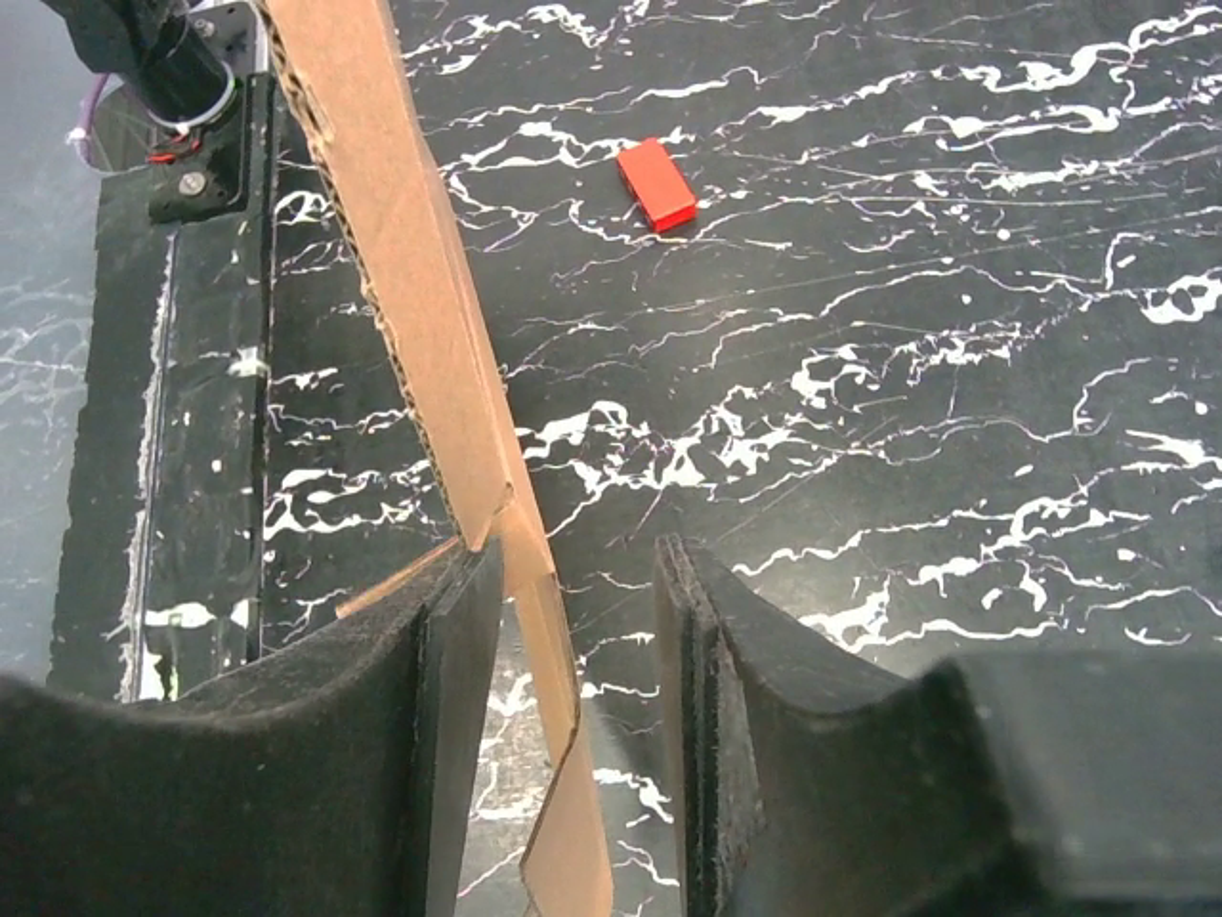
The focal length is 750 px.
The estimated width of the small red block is 0.029 m.
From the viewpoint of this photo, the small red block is 0.460 m away.
